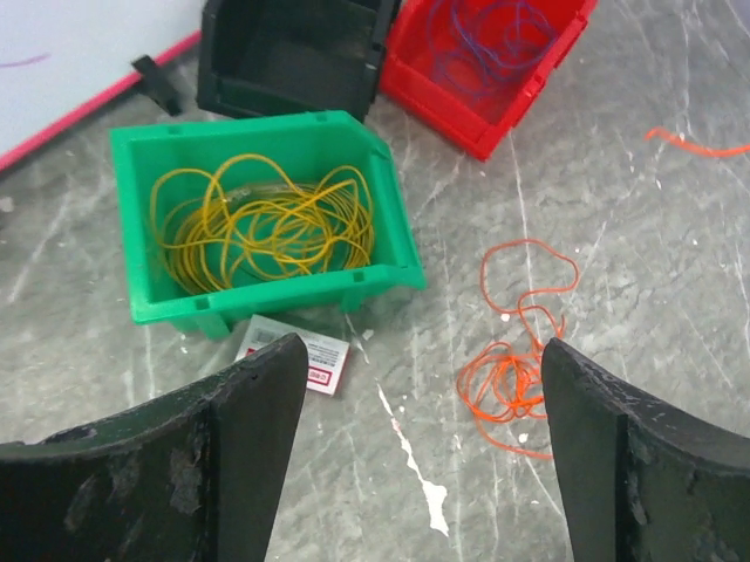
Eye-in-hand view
Which side of the jaws is the black bin seen at 291,52 on in the picture, left or right? Answer in JSON. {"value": "left"}
The black bin seen at 291,52 is the target. Which way does the whiteboard seen at 42,53 have to move in the image to reach it, right or left? Answer in JSON. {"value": "right"}
